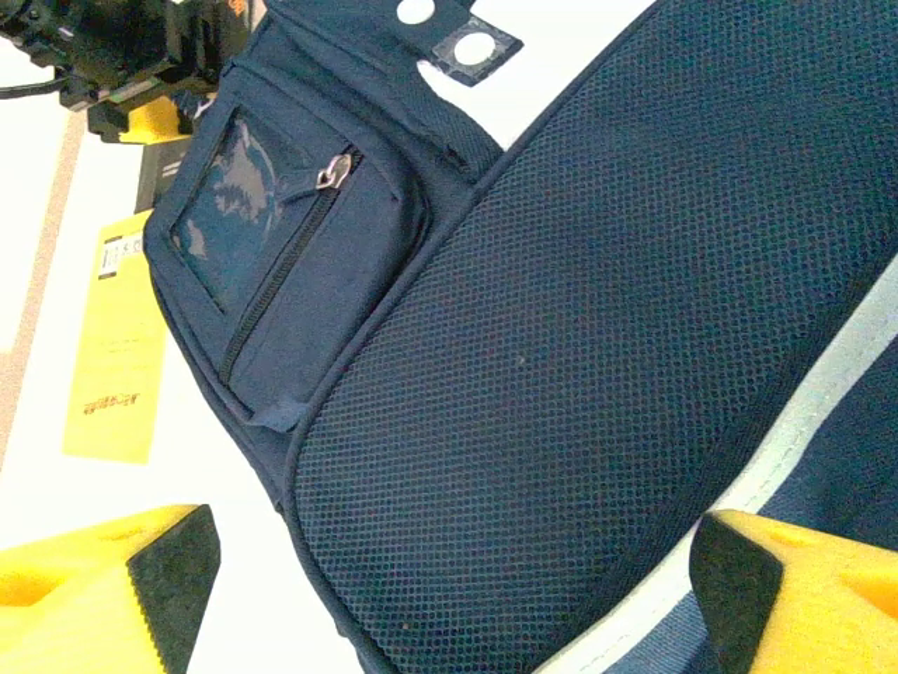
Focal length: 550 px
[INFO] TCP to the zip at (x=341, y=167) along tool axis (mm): 138
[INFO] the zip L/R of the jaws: left
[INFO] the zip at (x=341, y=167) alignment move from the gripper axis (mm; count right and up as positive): -41, 38
